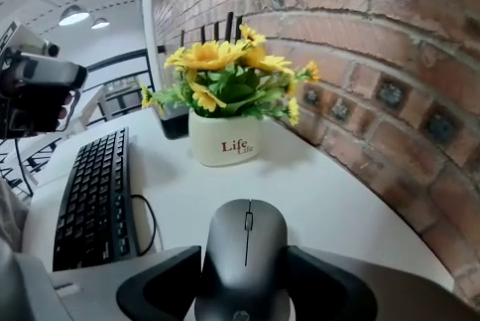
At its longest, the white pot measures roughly 11.0 cm.
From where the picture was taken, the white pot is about 20.4 cm away.
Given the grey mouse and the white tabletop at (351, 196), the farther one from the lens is the white tabletop.
